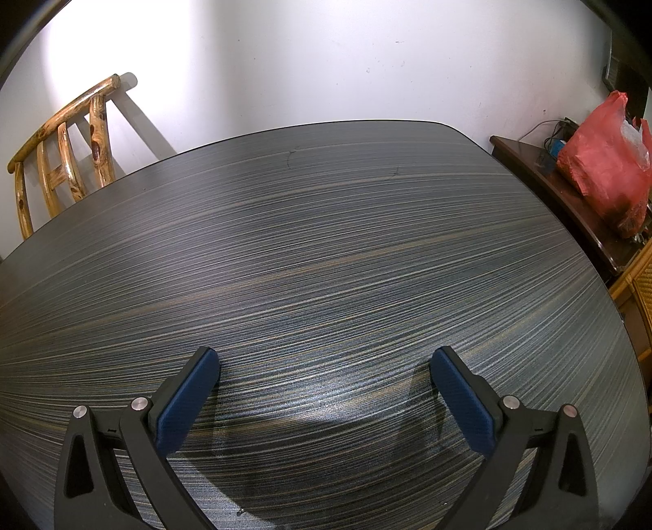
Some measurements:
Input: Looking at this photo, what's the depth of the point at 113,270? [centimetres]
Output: about 15.8 centimetres
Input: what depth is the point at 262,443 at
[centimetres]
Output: about 9.7 centimetres
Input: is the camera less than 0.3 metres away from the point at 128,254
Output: yes
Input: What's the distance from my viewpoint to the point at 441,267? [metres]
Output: about 0.160 metres
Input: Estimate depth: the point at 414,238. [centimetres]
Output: about 17.6 centimetres
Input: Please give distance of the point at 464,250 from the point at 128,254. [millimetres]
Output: about 275 millimetres
